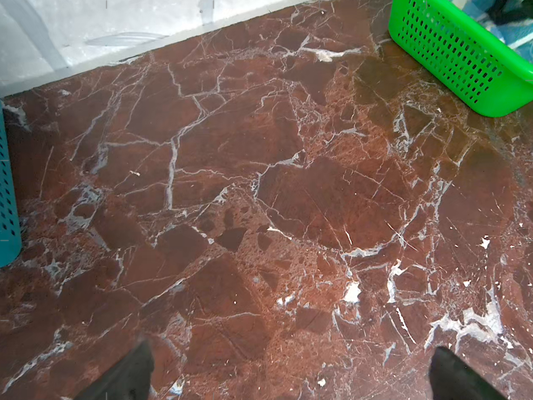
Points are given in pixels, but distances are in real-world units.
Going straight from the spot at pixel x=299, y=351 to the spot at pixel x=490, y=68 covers 13.5 in.
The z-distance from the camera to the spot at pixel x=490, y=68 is 11.6 in.
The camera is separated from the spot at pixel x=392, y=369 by 9.7 in.
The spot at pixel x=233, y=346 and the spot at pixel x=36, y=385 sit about 6.4 in from each other.
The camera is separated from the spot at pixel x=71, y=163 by 13.0 in.
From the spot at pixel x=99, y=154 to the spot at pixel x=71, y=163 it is 1.1 in.
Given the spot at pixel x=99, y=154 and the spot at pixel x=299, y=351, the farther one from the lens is the spot at pixel x=99, y=154.
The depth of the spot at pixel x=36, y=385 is 9.9 in.
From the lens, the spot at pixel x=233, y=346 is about 10.2 in away.
